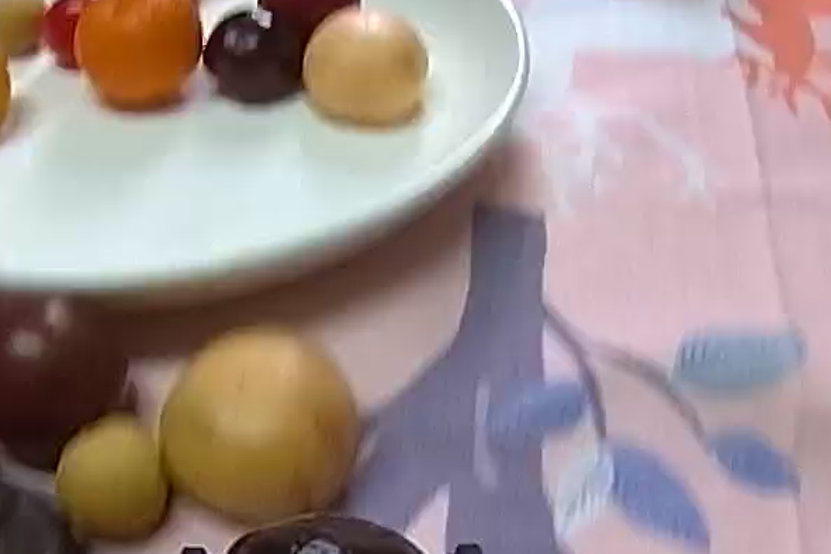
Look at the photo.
If this photo were flipped vertically, which side would the yellow fruit at [258, 422] be on, right or left? -> left
Measured horizontally, which side edge of the photo is a shorter distance from the plate at [210, 194]: right or left? -> left
